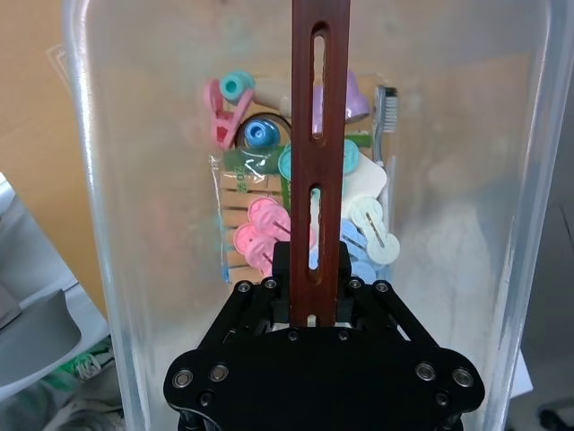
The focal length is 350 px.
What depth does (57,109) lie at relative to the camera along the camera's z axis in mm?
412

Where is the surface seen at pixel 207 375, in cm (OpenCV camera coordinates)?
(-2.4, 5.0, 10.9)

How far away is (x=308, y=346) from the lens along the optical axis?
118 mm

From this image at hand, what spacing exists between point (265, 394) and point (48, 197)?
0.46 meters

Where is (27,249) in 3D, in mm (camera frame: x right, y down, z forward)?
(-435, 56, 587)

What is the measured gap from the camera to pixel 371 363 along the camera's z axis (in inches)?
4.38

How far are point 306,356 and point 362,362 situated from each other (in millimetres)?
18

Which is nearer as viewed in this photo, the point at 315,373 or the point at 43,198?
the point at 315,373

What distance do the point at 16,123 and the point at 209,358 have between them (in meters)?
0.45

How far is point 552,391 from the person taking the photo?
1.25m

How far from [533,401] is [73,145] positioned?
64.67 inches

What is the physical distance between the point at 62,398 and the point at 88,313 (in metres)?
0.53

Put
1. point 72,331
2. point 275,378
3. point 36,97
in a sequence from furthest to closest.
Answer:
point 72,331 > point 36,97 > point 275,378

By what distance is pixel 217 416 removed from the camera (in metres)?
0.10

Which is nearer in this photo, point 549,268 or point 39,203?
point 39,203

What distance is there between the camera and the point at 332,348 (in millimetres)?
116

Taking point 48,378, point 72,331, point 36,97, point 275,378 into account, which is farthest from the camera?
point 48,378

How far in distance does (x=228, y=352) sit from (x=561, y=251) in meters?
1.29

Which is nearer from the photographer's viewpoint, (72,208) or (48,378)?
(72,208)

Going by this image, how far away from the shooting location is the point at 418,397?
10.1 centimetres

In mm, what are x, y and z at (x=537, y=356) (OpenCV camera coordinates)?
(874, 488, 1206)

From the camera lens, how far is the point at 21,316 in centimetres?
48.2

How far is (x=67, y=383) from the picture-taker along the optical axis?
1.01 metres
